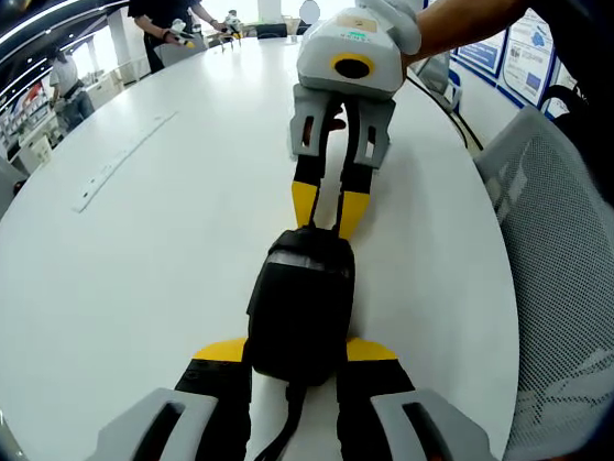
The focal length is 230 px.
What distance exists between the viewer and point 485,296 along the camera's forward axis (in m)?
0.180

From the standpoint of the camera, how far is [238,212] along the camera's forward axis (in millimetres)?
232

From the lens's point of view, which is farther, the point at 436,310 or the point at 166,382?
the point at 436,310

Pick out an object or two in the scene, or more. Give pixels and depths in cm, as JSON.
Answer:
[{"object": "power strip", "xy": [120, 162], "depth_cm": 30.2}]

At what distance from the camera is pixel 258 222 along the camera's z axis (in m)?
0.225

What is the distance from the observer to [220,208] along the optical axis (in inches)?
9.28

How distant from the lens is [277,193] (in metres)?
0.250

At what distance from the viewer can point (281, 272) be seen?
9.4cm

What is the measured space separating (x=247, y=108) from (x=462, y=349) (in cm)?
48.4

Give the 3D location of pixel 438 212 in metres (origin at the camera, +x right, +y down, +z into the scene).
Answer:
(0.154, -0.021, 0.241)

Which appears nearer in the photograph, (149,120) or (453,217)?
(453,217)

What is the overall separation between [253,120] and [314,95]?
0.755ft

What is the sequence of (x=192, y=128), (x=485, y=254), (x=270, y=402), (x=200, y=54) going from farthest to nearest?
1. (x=200, y=54)
2. (x=192, y=128)
3. (x=485, y=254)
4. (x=270, y=402)

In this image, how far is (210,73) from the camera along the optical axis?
0.613 metres

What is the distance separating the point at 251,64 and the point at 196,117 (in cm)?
45.2

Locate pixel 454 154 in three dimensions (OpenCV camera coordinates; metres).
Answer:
(0.252, -0.129, 0.323)

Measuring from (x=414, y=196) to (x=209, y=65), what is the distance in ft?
3.079

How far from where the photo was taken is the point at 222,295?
180 mm
